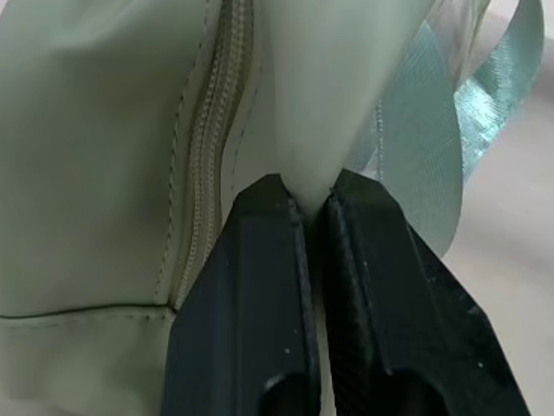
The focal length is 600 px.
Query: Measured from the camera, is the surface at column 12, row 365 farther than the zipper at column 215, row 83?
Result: yes
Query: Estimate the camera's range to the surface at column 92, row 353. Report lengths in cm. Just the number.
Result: 13.9
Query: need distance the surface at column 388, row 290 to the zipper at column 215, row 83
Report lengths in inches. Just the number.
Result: 2.1
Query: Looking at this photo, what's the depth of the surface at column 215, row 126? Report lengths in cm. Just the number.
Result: 10.9
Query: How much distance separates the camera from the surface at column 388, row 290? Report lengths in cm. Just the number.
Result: 6.7
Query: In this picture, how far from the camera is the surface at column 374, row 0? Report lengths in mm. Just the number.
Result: 87
